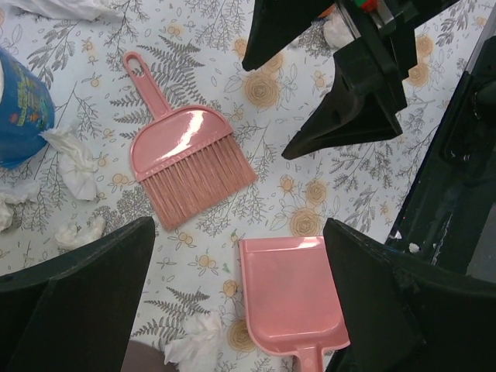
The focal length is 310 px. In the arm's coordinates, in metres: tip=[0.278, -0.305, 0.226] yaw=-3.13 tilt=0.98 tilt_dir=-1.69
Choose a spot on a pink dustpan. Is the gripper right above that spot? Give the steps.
Pink dustpan: pixel (291, 301)
Where the gripper would land: (205, 220)
Gap right in the image ≈ 0.104 m
Gap up in the image ≈ -0.096 m
Image right, in the arm's axes = (cos(yaw), sin(yaw)) = (cos(-3.13), sin(-3.13)) = (-1.000, -0.012)
Image up, in the arm's axes = (-sin(yaw), cos(yaw)) = (0.012, -1.000)
Move = gap right × image right + gap up × image up = 0.104 × (-1.000, -0.012) + (-0.096) × (0.012, -1.000) = (-0.105, 0.095) m
Goal = tip + move = (0.278, -0.305) + (-0.105, 0.095) = (0.173, -0.210) m
Distance to move = √((-0.105)² + 0.095²) = 0.142 m
Lined up (within 0.02 m)? 0.142 ≥ 0.02, so no
